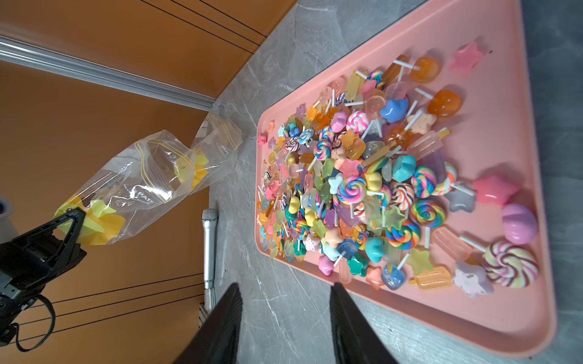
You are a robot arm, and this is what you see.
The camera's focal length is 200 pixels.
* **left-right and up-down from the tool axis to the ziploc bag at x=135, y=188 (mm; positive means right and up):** (-243, -74)
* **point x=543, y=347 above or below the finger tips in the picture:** below
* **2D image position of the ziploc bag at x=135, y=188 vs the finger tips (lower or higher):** higher
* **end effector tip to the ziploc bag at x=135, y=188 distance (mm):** 337
